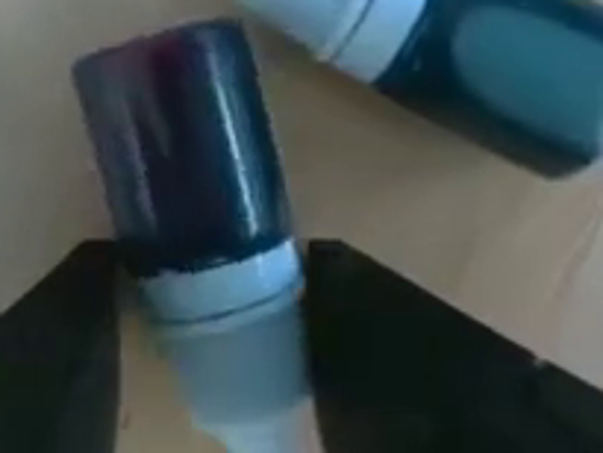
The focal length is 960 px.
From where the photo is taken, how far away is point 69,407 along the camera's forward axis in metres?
0.069

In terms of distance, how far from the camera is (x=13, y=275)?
4.04 inches

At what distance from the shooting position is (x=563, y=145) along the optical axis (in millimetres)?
98

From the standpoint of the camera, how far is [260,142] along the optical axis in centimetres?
9.0

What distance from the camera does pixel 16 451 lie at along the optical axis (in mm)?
62

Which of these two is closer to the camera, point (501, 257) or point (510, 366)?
point (510, 366)

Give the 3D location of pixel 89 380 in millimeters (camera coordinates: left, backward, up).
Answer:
(17, -76, -12)

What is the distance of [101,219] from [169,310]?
18mm

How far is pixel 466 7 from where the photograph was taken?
93 millimetres

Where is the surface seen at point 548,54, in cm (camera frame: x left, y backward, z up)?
(-2.3, -9.6, 1.7)

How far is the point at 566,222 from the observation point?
11.4cm

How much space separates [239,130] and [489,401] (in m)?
0.031

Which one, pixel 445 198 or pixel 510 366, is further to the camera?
pixel 445 198

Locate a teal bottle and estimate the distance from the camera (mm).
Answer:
(475,45), 93 mm

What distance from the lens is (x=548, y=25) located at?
0.096 meters

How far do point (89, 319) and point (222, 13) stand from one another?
0.126 ft
